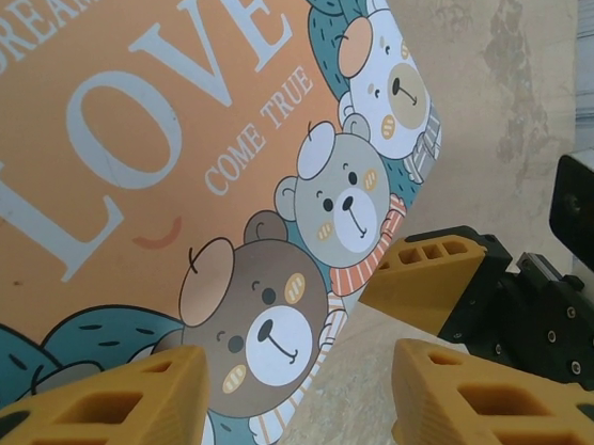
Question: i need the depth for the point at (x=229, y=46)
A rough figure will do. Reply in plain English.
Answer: Relative to the camera, the point at (x=229, y=46) sits at a depth of 10 cm.

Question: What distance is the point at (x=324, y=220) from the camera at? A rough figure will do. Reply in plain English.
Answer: The point at (x=324, y=220) is at a depth of 13 cm.

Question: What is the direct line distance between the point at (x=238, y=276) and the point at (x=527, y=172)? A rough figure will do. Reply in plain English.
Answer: The point at (x=238, y=276) and the point at (x=527, y=172) are 41 cm apart.

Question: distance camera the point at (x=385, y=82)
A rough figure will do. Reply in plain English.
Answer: Along the camera's viewing axis, the point at (x=385, y=82) is 14 cm out.

